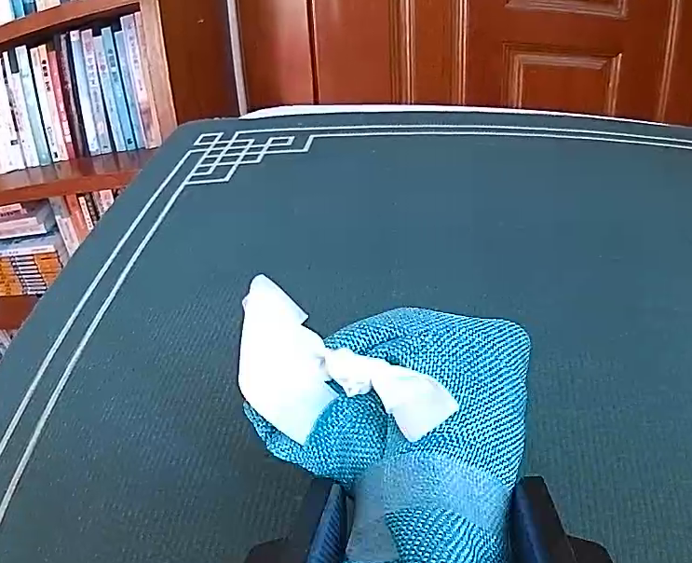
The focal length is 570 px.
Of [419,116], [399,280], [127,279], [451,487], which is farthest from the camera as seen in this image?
[419,116]

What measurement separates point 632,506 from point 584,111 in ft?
2.655

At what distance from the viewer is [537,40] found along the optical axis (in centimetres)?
77.3

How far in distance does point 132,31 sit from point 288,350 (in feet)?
2.481

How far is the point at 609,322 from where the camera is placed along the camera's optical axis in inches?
8.08

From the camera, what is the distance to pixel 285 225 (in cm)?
28.1

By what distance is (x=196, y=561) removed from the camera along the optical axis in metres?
0.145

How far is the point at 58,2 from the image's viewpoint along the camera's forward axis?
69.4 cm

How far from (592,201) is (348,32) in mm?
645

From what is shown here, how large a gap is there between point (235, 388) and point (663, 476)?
146mm

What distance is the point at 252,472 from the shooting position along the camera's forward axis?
169mm

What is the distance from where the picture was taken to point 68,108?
0.789 meters

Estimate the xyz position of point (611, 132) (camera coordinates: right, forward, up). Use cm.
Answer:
(17.2, 34.5, 10.3)

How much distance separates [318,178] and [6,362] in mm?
188

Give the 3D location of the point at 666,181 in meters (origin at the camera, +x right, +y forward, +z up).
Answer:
(0.181, 0.291, 0.062)

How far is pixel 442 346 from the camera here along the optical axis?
0.123 m

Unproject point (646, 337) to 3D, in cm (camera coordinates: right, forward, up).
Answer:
(11.3, 19.6, -2.0)

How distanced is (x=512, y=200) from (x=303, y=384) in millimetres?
204

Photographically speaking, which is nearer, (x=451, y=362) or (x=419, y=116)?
(x=451, y=362)

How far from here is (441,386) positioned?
0.112 m

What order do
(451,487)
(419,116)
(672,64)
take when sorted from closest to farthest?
(451,487)
(419,116)
(672,64)

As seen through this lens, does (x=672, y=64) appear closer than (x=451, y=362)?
No

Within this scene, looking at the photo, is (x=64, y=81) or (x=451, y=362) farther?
(x=64, y=81)
